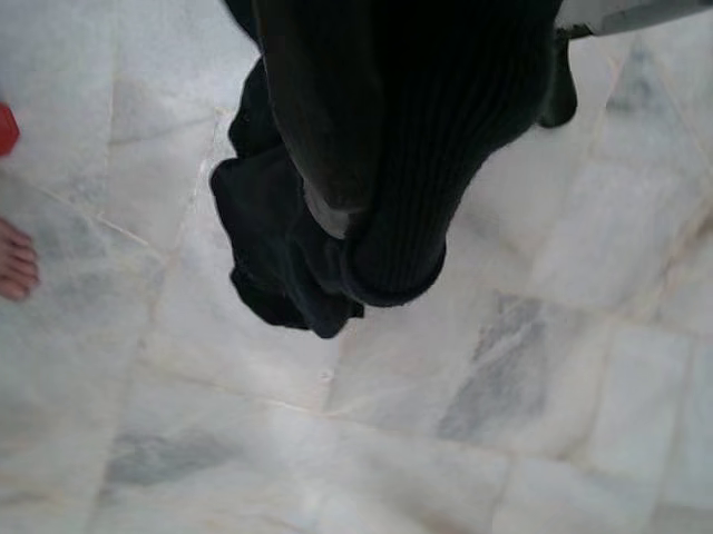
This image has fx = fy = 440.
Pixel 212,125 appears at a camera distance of 58.9 cm.
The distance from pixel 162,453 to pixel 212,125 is 46.7 cm.
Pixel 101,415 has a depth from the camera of 62.3 cm.
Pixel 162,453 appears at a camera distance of 63.8 cm.
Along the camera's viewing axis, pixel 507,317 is 66.7 cm out.
